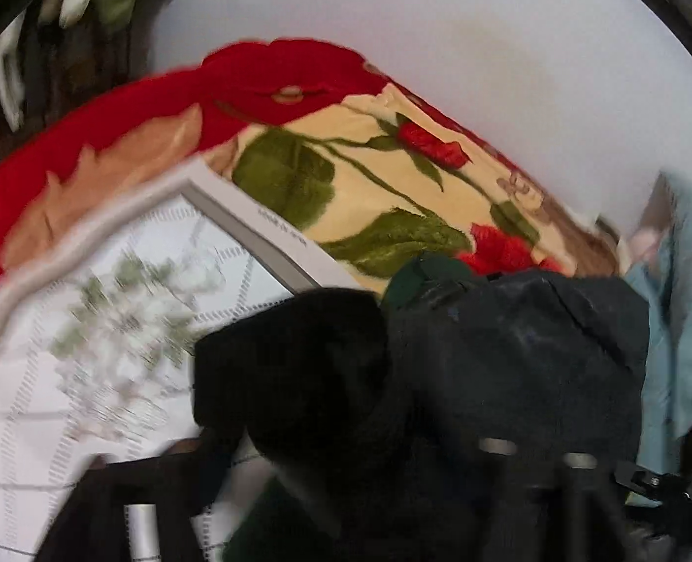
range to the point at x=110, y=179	21.5 cm
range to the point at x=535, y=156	60.2 cm
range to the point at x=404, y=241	29.5 cm
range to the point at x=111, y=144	23.2 cm
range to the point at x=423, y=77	59.8 cm
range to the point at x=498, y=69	50.3 cm
